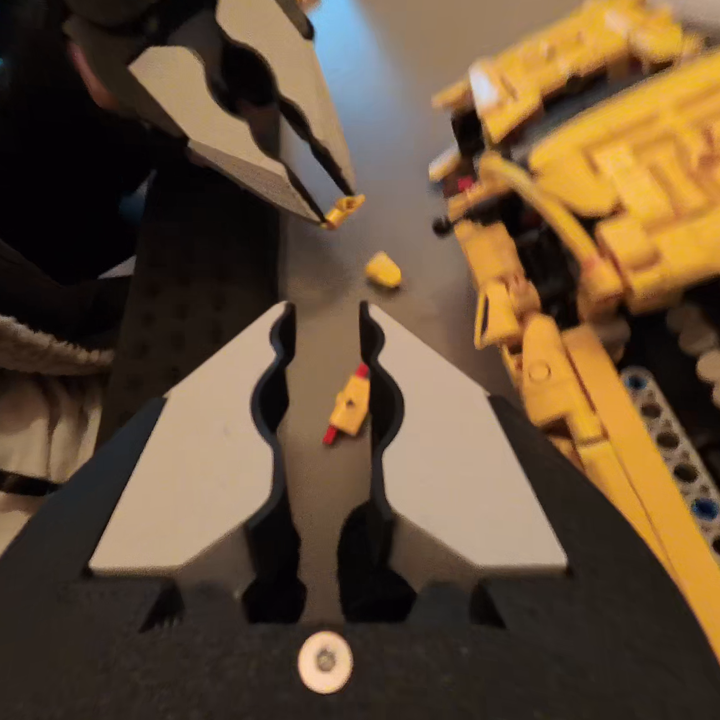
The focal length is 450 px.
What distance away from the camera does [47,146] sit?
0.30 metres

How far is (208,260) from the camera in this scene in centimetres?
26.3

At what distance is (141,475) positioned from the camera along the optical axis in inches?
2.94

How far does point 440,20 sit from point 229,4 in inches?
7.06

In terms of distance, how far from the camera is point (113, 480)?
7.4cm

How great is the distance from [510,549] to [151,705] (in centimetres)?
4.9

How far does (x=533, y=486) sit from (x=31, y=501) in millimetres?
292

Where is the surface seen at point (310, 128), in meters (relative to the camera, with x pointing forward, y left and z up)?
(0.186, 0.022, 0.097)

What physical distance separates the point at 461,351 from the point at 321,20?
348 millimetres

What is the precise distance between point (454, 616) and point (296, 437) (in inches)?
6.24

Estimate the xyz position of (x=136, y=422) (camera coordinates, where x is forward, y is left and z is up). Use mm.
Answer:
(86, 44, -12)

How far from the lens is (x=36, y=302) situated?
29.1 centimetres

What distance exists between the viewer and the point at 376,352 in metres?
0.12

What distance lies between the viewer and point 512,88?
188 millimetres

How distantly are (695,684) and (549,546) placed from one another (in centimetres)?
2.0

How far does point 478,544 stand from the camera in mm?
67

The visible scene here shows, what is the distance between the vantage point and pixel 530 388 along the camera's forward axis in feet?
0.43

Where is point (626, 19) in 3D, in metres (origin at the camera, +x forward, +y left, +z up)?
(0.180, -0.104, 0.133)
